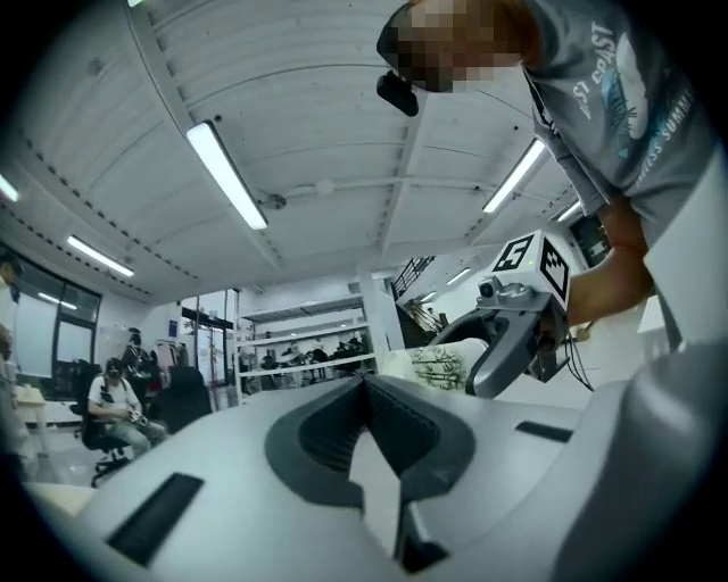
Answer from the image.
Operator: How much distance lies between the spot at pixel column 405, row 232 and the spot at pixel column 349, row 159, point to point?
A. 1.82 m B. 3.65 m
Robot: A
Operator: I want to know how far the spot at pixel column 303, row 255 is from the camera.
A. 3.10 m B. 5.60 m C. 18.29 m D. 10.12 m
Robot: A
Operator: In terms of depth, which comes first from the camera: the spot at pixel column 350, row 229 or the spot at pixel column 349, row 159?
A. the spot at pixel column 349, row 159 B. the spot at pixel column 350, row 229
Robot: A
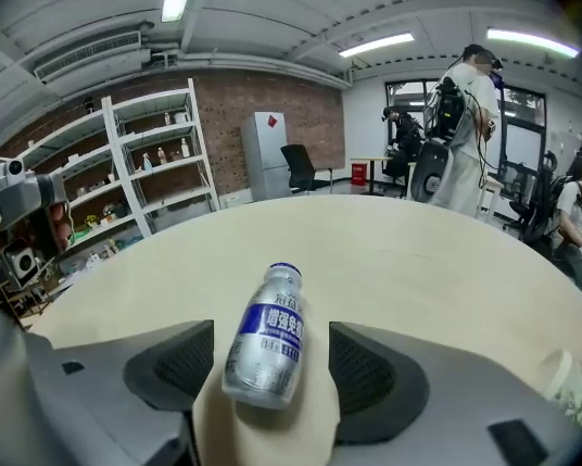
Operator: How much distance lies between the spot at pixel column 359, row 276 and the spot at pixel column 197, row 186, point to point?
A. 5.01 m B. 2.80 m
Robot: B
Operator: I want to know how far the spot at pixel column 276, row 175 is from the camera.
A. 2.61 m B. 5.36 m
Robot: A
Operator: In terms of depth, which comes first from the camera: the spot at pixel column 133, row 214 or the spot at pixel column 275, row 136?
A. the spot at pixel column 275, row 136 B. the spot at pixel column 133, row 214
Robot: B
